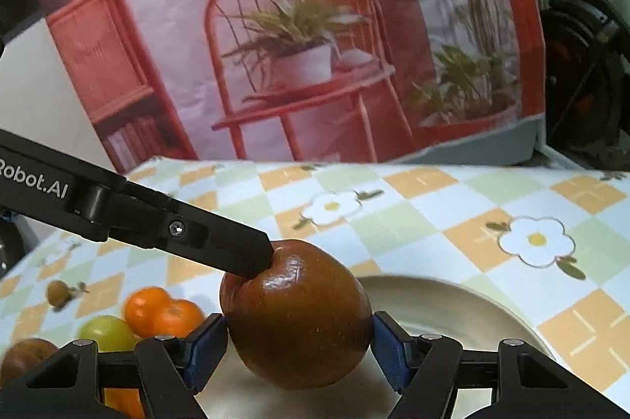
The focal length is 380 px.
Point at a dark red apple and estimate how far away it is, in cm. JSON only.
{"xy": [295, 317], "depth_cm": 12.0}
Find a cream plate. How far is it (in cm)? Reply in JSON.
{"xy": [461, 307], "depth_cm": 17.6}
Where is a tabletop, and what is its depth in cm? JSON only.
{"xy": [591, 231], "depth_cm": 20.6}
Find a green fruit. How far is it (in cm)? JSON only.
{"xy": [107, 332], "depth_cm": 21.7}
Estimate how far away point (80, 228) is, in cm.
8.6
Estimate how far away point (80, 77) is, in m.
0.715
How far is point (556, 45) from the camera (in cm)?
83.4
